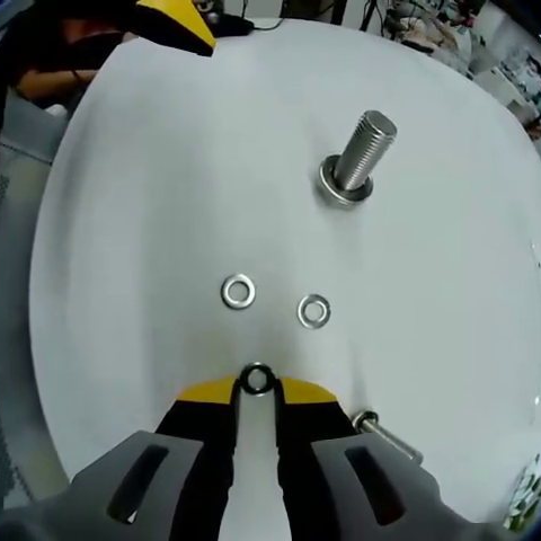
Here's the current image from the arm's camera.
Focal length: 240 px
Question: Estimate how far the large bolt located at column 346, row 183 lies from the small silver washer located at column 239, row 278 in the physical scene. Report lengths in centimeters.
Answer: 8.3 centimeters

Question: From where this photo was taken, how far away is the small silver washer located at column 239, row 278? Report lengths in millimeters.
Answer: 133 millimeters

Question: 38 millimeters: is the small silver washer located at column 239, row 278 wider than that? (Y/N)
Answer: N

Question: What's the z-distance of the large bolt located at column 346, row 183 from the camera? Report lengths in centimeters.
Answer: 12.2 centimeters

